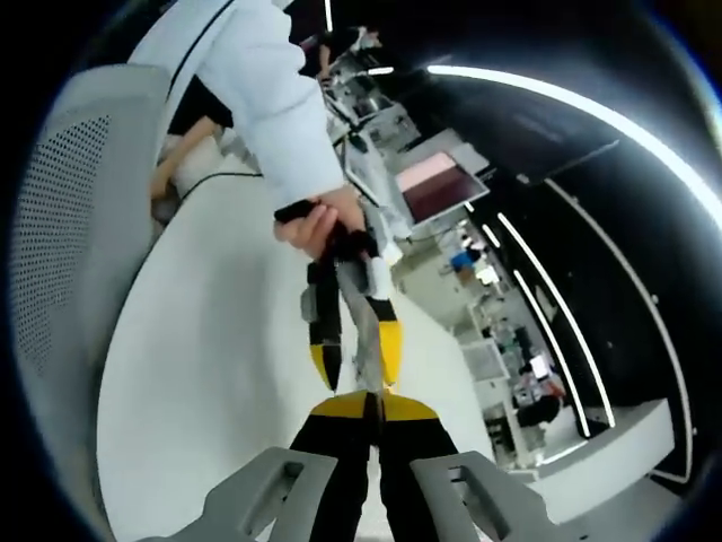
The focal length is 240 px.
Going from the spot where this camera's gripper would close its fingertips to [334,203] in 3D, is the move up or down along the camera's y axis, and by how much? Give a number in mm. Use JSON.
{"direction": "up", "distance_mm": 129}

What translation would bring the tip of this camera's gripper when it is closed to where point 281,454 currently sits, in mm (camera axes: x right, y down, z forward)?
(-40, -3, -74)

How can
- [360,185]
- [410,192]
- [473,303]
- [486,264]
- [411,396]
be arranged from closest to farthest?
[411,396]
[360,185]
[410,192]
[473,303]
[486,264]

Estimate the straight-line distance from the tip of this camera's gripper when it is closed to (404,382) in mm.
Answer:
391

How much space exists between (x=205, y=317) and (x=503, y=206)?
5280 millimetres

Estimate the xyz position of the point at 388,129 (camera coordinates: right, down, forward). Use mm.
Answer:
(263, -3110, 4150)

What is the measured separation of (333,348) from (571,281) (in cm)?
454.4

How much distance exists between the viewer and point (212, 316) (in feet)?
0.67

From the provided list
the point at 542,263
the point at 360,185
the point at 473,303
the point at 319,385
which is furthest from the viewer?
the point at 542,263

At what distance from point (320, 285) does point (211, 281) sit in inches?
5.40

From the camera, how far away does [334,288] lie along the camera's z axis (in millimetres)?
207

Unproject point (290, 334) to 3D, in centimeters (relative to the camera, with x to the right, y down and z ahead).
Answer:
(-11.1, 6.9, 29.2)

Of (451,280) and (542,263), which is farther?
(542,263)

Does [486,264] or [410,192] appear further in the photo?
[486,264]

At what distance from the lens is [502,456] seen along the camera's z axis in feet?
7.11

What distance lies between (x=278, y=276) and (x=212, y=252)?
108 millimetres

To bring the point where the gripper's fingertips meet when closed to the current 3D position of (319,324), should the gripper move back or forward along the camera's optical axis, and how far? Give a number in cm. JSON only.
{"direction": "forward", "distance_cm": 6.4}

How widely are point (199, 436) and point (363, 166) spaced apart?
69.2 cm

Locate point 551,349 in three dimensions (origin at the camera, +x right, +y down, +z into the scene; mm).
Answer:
(3339, 1285, 3521)

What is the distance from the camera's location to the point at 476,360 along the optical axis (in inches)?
66.25

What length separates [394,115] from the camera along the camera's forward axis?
13.201 feet

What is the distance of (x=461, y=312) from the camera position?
2566 mm

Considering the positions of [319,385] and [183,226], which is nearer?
[183,226]

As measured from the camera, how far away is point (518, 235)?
14.017 ft

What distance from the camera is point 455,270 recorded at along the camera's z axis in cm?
290.1

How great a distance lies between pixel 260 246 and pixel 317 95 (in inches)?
9.03

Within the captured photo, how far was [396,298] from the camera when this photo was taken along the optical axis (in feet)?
2.27
